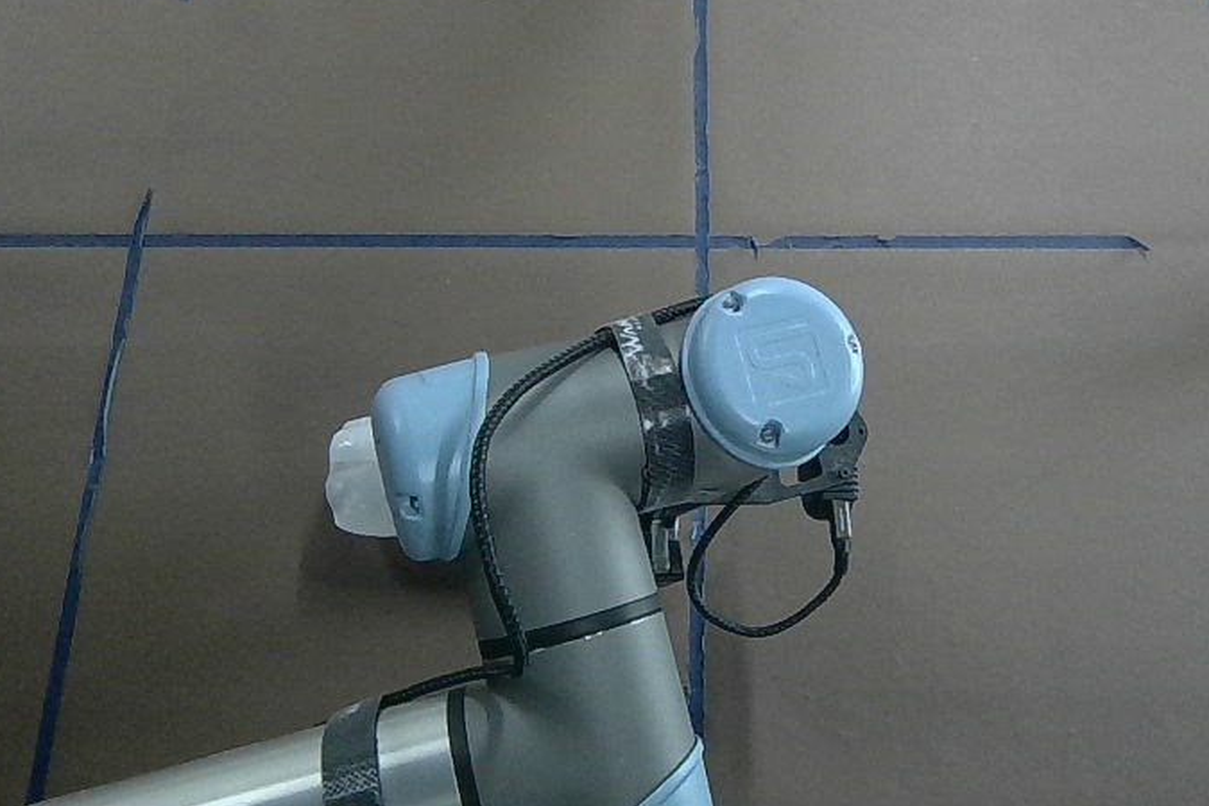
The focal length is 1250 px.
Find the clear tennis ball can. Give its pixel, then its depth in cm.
(353, 486), 76.6 cm
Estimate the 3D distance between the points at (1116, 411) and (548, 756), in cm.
52.7
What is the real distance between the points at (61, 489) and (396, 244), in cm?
27.3
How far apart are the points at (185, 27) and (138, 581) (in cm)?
43.0
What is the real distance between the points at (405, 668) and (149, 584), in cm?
17.6
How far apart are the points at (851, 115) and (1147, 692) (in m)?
0.456
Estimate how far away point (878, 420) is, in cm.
85.3
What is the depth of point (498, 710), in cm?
47.9
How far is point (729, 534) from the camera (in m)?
0.823
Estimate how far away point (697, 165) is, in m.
0.922
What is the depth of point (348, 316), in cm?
87.7
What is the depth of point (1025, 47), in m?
0.964
